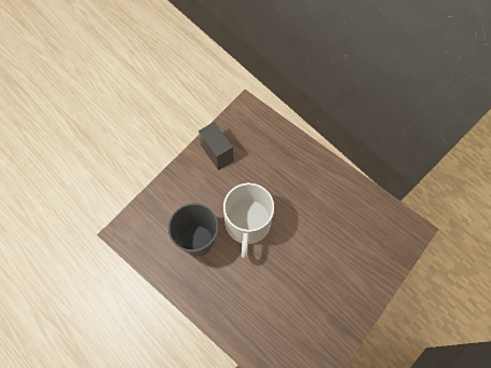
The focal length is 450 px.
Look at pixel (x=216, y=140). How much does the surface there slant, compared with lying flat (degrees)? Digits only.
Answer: 0
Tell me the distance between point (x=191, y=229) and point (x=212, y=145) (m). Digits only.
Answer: 0.162
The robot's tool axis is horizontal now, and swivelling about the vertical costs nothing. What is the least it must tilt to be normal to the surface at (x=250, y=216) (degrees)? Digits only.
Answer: 90
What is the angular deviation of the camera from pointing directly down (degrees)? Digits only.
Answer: 22
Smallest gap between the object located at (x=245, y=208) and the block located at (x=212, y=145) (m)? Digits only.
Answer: 0.076
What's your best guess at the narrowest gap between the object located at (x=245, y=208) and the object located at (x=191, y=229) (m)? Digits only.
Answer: 0.016
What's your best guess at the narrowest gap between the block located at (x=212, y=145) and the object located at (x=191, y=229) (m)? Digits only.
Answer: 0.108
